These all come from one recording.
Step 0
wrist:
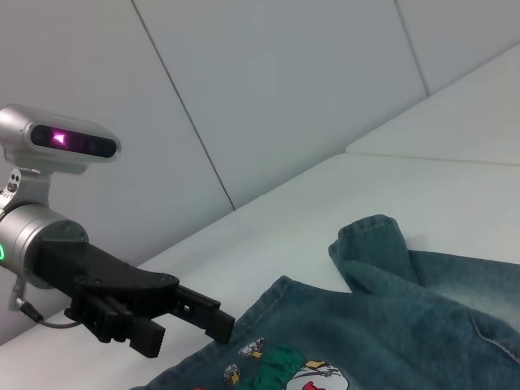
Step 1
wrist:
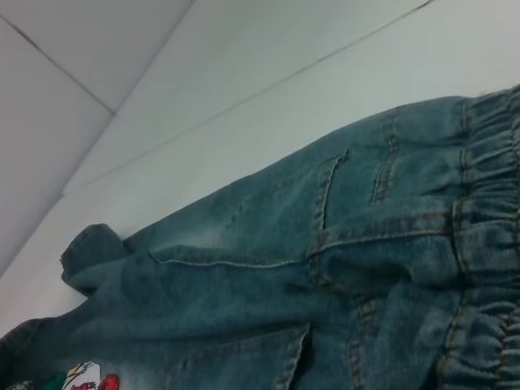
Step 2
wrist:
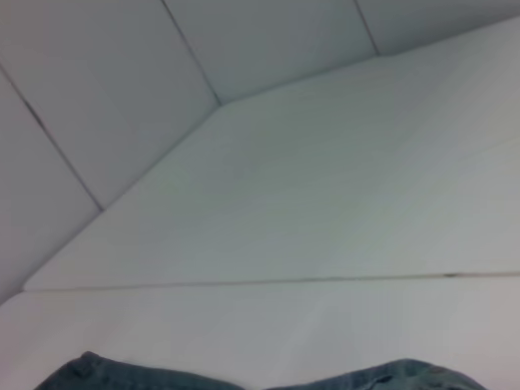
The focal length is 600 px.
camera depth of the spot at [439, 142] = 27 in
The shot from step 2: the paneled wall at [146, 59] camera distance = 45 in
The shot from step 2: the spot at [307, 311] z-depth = 21 in
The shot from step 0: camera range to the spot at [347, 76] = 37 in
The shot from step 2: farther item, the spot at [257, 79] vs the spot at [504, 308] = the spot at [257, 79]
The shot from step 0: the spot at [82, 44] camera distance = 32 in
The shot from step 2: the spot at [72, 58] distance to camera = 40 in
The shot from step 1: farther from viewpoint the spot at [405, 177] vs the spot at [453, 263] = the spot at [405, 177]
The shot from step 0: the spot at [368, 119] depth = 39 in
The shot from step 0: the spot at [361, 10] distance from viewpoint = 37 in
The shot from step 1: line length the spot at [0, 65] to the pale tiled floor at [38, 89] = 3 in
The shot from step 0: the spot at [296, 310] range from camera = 21 in
